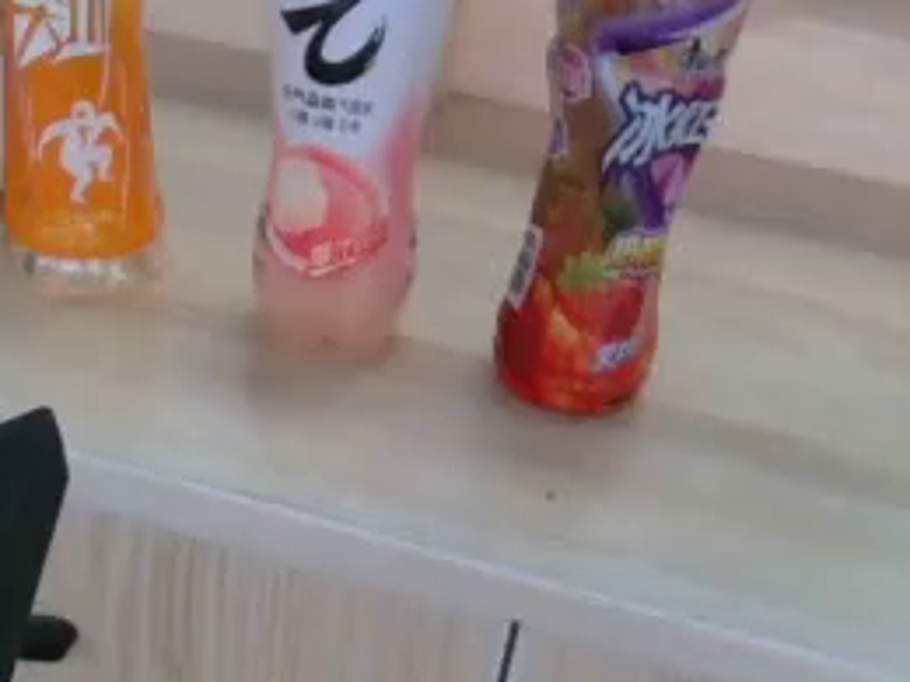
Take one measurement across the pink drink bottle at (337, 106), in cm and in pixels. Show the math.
Real size ≈ 5.4 cm
Endpoints: (276, 103), (426, 112)
Size in pixels = sqrt((426 - 276)^2 + (112 - 103)^2) = 150 px
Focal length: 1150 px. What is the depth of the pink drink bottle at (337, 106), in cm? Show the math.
Distance from the camera = focal length * real size / size in pixels = 1150 * 5.4 / 150 = 41.4 cm
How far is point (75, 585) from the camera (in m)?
0.410
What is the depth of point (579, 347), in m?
0.430
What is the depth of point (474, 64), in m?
0.755
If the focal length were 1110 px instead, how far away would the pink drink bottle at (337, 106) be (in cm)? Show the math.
Distance from the camera = focal length * real size / size in pixels = 1110 * 5.4 / 150 = 40.0 cm
